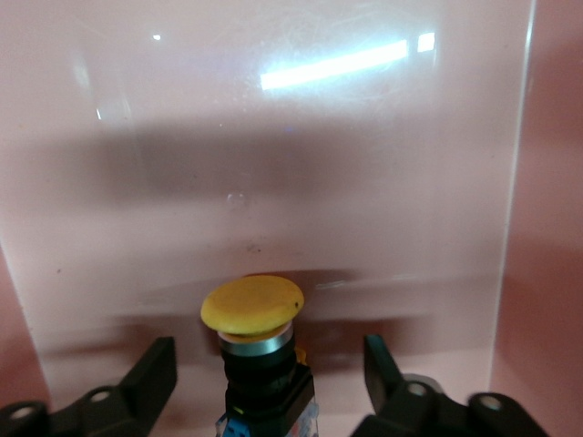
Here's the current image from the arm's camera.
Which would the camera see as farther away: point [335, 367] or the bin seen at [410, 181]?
point [335, 367]

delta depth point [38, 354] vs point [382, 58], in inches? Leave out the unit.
1.8

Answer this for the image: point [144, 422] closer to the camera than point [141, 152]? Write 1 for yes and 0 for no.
1

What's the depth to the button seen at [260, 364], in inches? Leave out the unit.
5.2

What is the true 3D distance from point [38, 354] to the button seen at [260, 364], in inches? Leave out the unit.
4.9

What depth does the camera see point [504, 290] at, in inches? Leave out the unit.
5.9

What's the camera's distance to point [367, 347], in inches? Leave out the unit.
5.7

